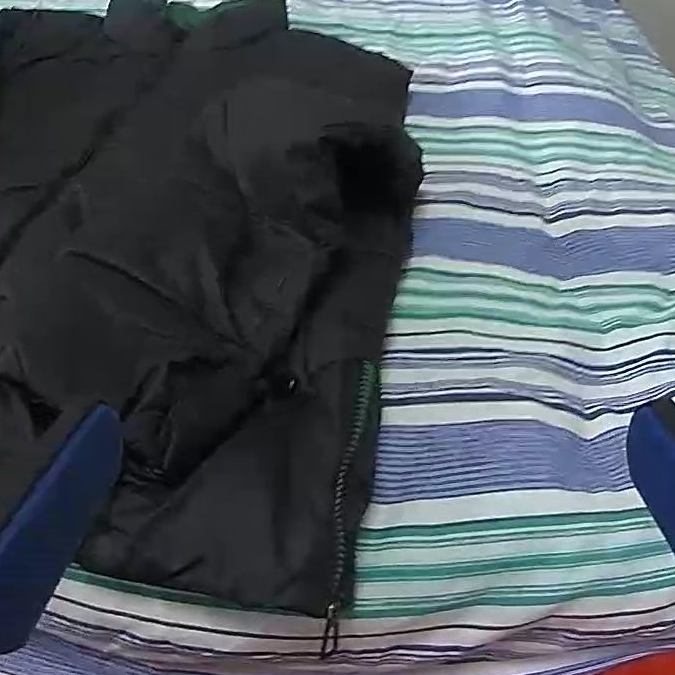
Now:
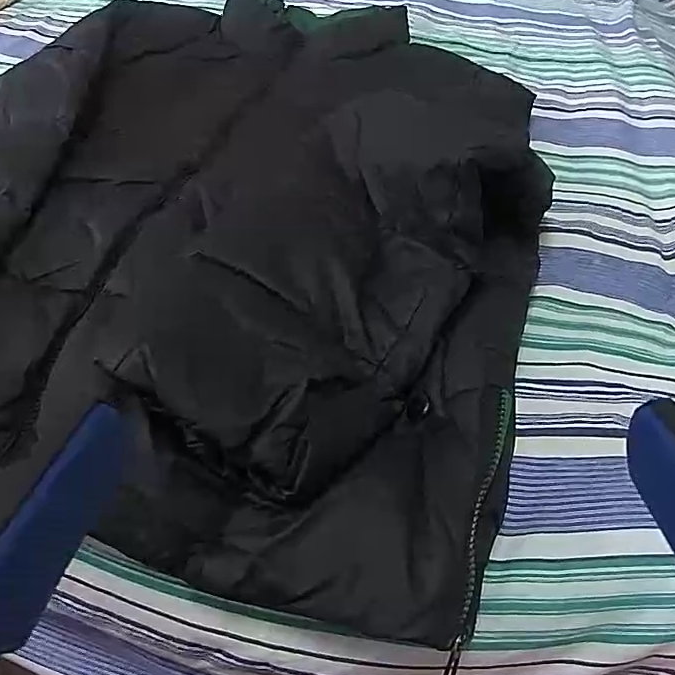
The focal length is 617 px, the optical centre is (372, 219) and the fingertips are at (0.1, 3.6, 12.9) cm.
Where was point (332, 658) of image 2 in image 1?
[225, 632]
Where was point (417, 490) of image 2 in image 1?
[284, 464]
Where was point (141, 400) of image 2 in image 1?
[20, 393]
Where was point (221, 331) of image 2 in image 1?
[90, 323]
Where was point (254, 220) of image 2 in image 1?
[127, 215]
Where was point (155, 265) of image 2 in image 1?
[32, 265]
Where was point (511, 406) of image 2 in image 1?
[375, 376]
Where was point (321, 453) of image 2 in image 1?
[188, 432]
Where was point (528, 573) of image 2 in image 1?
[408, 539]
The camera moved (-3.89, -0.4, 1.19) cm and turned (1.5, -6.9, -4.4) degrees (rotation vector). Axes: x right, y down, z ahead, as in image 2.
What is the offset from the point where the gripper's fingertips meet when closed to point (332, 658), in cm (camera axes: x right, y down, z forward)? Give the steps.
Same point in image 1: (225, 632)
Lens distortion: too large to triangulate
Depth ≈ 24.1 cm
Right of the camera ≈ -1.9 cm
Down from the camera ≈ 21.0 cm
Offset = (right, down, depth) − fingertips = (-1.9, 21.0, 24.1) − (0.1, 3.6, 12.9) = (-2.0, 17.4, 11.2) cm
If I closed now, would that point be between the fingertips? no
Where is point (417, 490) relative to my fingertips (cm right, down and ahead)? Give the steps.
Same point in image 1: (284, 464)
Lens distortion: too large to triangulate
Depth ≈ 26.3 cm
Right of the camera ≈ 2.1 cm
Down from the camera ≈ 12.4 cm
Offset = (right, down, depth) − fingertips = (2.1, 12.4, 26.3) − (0.1, 3.6, 12.9) = (2.0, 8.8, 13.4) cm
If I closed now, would that point be between the fingertips? no
